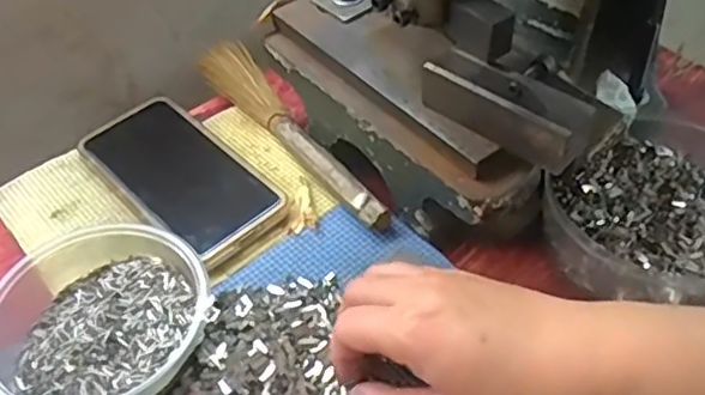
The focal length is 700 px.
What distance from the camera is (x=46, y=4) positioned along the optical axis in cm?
58.8

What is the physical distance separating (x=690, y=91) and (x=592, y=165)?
0.493 ft

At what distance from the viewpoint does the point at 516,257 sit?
43.3 centimetres

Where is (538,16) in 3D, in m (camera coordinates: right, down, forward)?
(0.121, -0.118, 0.451)

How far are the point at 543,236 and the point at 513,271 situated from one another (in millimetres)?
30

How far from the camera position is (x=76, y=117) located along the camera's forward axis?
0.67 m

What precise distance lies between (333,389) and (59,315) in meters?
0.16

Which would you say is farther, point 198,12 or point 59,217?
point 198,12

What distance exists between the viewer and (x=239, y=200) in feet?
1.48

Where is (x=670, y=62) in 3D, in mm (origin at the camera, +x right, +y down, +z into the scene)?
(257, -109, 561)

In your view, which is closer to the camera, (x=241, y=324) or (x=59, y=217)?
(x=241, y=324)

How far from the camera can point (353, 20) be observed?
463mm

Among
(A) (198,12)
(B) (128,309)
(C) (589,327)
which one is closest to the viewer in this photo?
(C) (589,327)

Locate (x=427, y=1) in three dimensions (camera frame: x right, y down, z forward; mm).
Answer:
(41, -108, 383)

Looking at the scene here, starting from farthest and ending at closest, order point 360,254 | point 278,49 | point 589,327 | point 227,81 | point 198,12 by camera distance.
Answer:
point 198,12
point 227,81
point 278,49
point 360,254
point 589,327

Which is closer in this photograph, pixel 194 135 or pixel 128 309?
pixel 128 309

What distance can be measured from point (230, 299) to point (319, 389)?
8.1 cm

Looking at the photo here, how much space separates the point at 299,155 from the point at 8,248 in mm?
201

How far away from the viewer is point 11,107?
0.63m

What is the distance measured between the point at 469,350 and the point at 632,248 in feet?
0.56

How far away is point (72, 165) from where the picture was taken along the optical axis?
0.50m

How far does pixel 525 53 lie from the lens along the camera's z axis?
1.506ft

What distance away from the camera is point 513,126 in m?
0.36
